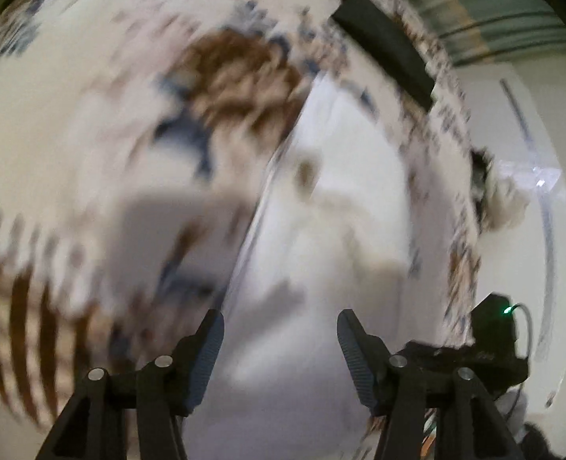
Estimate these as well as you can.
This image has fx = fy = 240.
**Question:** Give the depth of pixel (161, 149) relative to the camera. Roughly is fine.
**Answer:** Approx. 154 mm

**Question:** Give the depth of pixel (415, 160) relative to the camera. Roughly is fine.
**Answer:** Approx. 380 mm

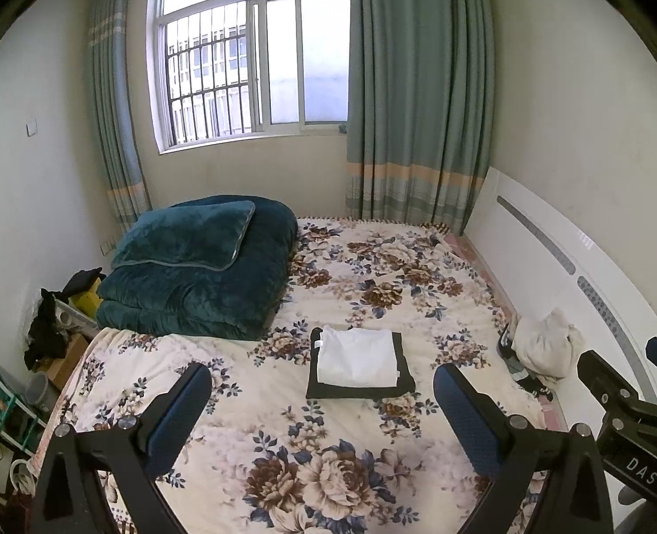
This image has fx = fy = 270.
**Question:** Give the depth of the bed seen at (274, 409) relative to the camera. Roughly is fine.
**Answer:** Approx. 654 mm

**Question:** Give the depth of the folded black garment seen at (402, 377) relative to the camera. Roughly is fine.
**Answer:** Approx. 699 mm

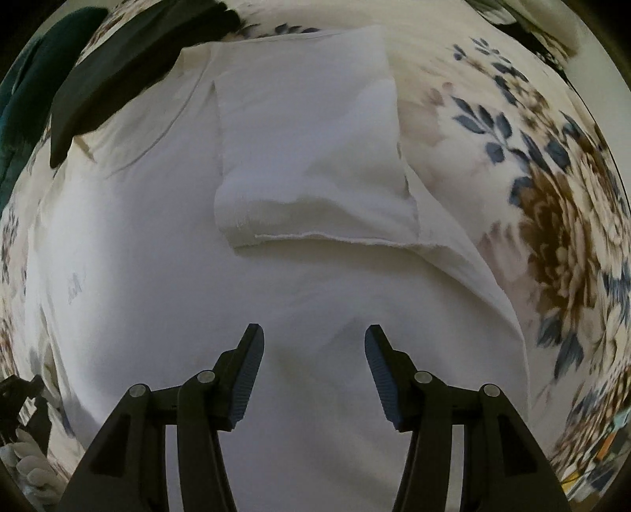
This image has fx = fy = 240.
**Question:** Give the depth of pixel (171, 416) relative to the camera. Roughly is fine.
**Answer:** Approx. 54 mm

